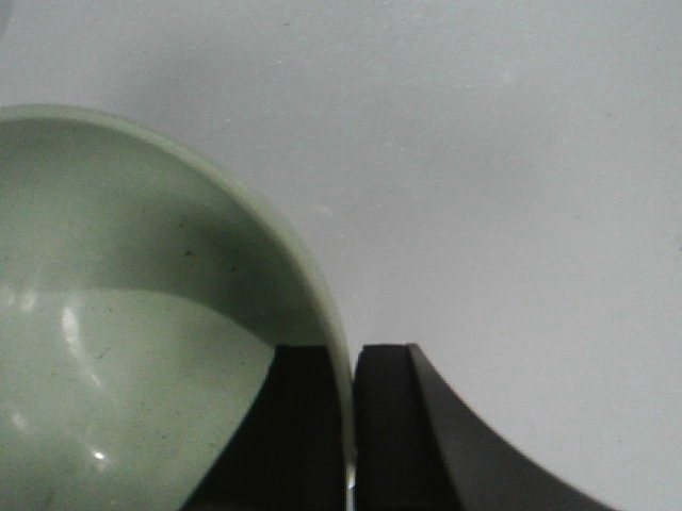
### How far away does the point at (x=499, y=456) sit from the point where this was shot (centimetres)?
7.8 cm

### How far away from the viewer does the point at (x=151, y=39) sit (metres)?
0.260 m

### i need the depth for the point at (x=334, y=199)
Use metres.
0.252 m

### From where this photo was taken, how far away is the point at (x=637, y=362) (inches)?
9.5 in

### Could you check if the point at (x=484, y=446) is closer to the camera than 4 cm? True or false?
false

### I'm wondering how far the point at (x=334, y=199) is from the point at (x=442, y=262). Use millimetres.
60 mm

